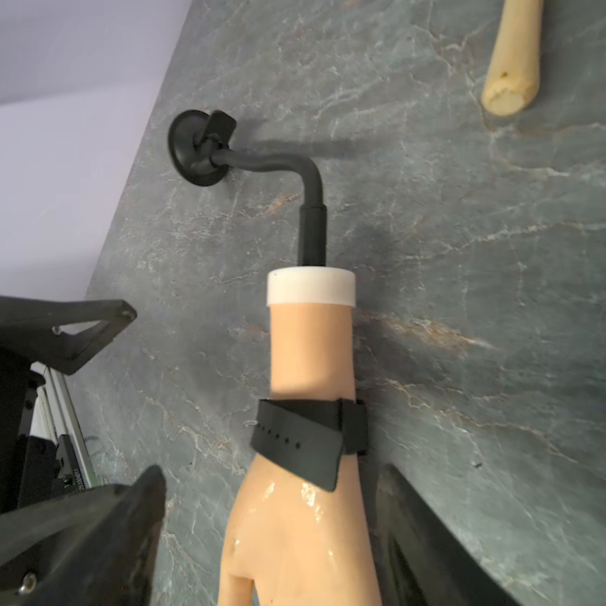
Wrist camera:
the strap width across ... 3.5cm
